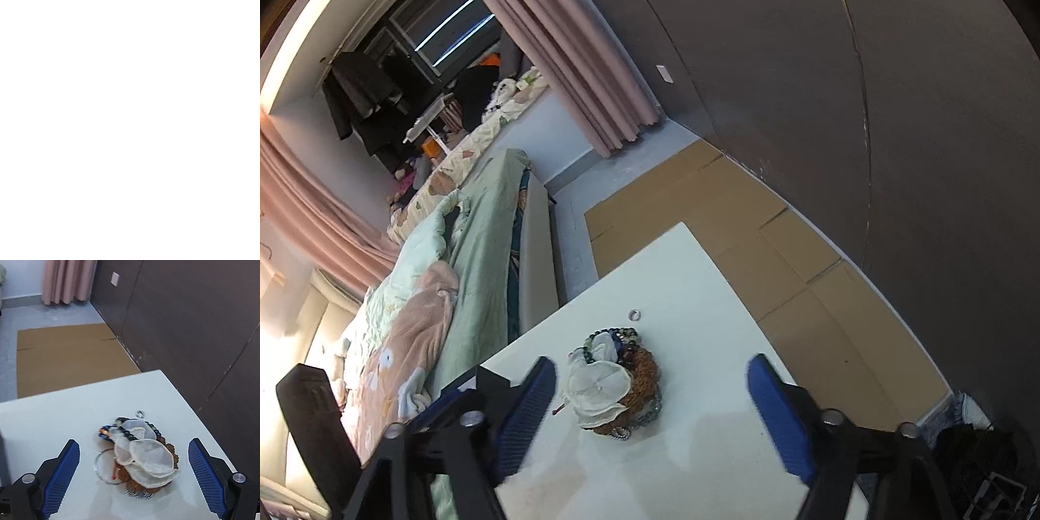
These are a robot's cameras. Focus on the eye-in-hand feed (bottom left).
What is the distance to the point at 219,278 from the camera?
1.786 feet

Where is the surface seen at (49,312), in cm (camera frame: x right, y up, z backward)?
(-67.7, 65.8, -136.5)

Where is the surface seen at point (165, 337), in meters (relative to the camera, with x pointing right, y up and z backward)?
(0.173, 0.259, -0.874)

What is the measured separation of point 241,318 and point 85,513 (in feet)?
2.224

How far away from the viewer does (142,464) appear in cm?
18.6

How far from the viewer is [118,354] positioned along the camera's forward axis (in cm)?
116.4

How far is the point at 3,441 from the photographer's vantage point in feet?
0.637

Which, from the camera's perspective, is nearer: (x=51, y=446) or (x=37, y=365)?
(x=51, y=446)

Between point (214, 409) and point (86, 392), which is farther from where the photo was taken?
point (214, 409)

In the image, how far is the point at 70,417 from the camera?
0.870 ft

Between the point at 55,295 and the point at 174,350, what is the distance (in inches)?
45.14

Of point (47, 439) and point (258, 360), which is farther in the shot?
point (258, 360)

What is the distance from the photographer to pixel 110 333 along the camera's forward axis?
1.326 metres

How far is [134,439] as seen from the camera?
0.749ft

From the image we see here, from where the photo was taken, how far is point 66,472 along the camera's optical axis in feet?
0.294

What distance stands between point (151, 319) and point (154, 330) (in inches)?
2.65

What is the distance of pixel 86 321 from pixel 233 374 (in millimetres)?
1169

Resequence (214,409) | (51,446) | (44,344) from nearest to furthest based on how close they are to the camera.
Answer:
(51,446) → (214,409) → (44,344)

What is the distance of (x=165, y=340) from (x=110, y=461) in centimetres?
75.6

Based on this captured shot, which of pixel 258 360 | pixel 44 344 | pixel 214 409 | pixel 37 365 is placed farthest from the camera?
pixel 44 344

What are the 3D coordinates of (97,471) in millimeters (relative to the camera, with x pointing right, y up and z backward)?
(-42, -105, -221)

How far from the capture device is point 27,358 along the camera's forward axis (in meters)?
0.945

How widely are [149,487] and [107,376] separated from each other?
33.77 inches
